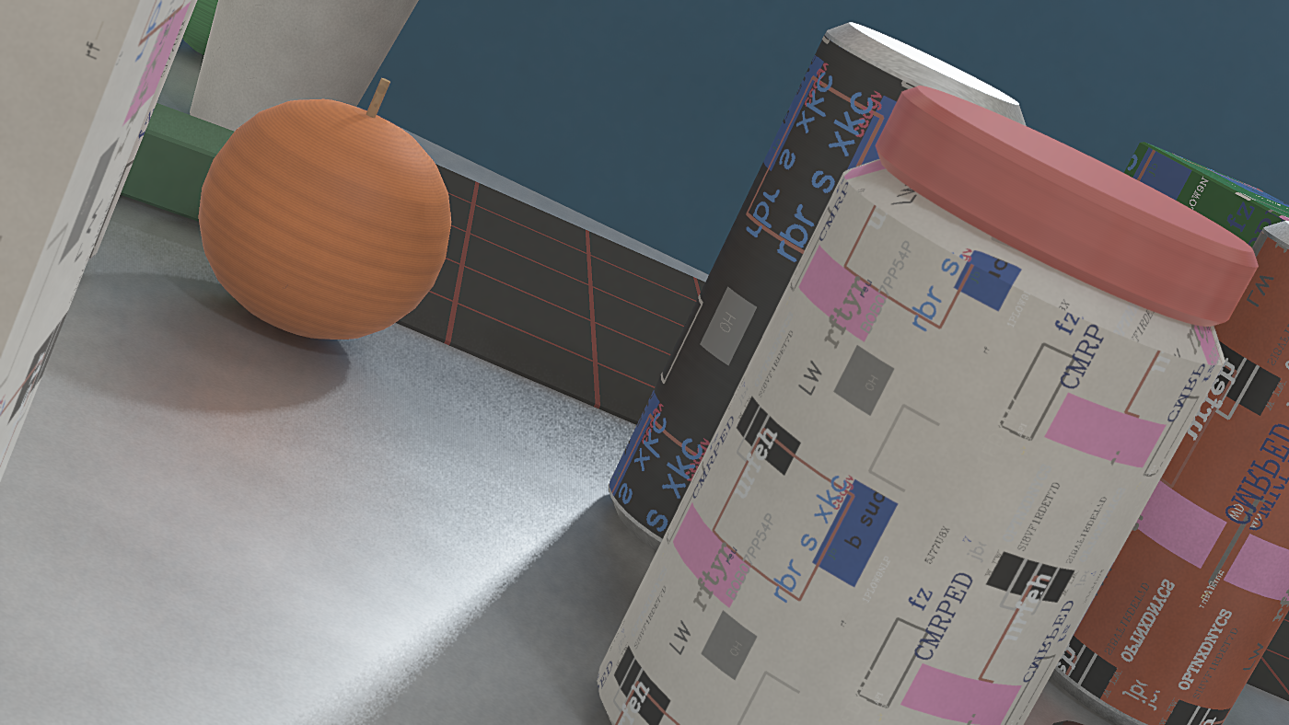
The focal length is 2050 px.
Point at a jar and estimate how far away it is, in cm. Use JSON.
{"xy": [933, 439], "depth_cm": 35.0}
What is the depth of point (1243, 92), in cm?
114.8
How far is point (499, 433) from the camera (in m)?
0.534
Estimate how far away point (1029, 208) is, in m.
0.344
